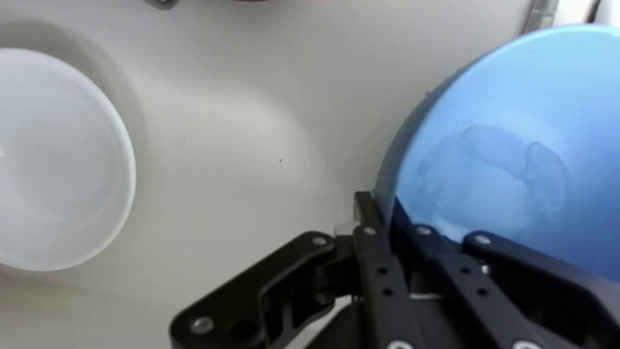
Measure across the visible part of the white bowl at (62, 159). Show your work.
Physical span ≈ 13.1 cm
Edge pixels: (68, 64), (68, 267)
Apparent span = 267 - 64 = 203 px
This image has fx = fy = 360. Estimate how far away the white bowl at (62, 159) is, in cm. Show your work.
Depth = focal length × physical span / apparent span = 360 × 13.1 / 203 = 23.2 cm
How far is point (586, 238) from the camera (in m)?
0.187
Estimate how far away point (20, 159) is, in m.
0.239
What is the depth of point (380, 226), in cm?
13.4
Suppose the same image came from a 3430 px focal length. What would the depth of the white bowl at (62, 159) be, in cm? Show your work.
Depth = focal length × physical span / apparent span = 3430 × 13.1 / 203 = 221.3 cm
